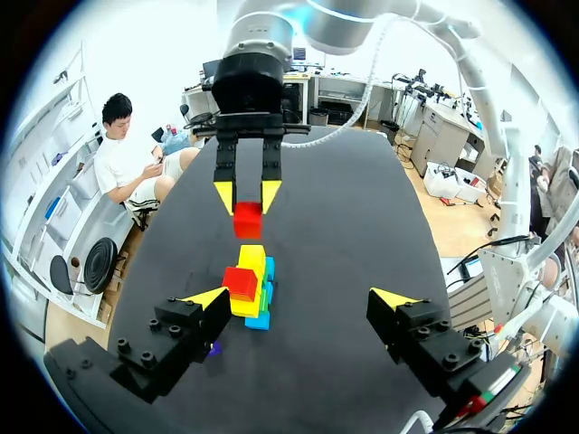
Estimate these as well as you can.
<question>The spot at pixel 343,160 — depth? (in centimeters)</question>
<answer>About 52.7 cm</answer>
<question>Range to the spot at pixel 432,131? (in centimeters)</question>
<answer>About 140.0 cm</answer>
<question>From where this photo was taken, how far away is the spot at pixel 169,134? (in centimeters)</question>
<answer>About 156.2 cm</answer>
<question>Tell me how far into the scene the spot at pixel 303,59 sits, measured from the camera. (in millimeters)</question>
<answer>About 1960 mm</answer>
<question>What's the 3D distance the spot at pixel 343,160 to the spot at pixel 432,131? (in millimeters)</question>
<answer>About 1662 mm</answer>
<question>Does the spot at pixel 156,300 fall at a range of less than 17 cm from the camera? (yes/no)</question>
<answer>No</answer>
